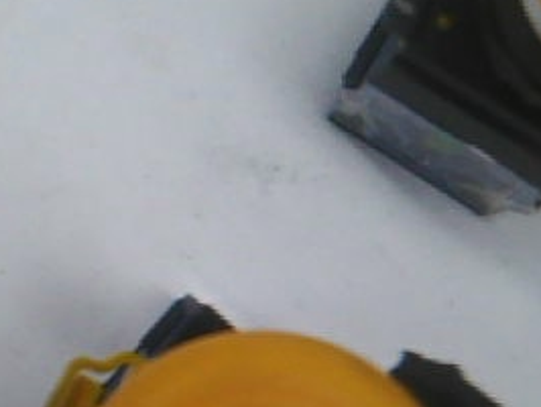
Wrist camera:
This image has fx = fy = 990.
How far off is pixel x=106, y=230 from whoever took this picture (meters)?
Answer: 0.164 metres.
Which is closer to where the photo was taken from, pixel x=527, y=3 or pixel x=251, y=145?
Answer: Pixel x=527, y=3.
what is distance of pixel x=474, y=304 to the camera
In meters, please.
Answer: 0.175 metres.
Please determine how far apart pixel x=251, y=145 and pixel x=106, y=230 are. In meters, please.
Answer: 0.029 metres.
